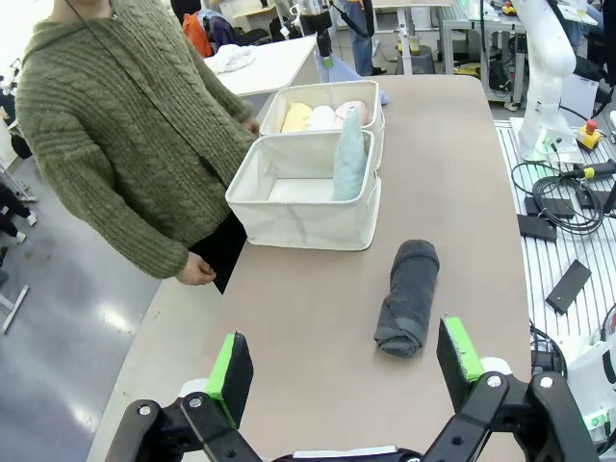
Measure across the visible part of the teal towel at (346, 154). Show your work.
Actual size ≈ 6.0 cm
Opposite edges: (335, 154), (365, 155)
Size in pixels = √((365 − 335)² + (155 − 154)²) = 30 px
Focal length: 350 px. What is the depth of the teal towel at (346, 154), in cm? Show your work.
Distance = focal length × actual size ÷ size in pixels = 350 × 6.0 ÷ 30 = 70.0 cm
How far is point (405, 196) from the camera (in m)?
0.76
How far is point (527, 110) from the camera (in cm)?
89.1
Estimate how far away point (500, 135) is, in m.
1.05
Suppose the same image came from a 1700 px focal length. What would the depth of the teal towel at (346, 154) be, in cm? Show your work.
Distance = focal length × actual size ÷ size in pixels = 1700 × 6.0 ÷ 30 = 340.0 cm
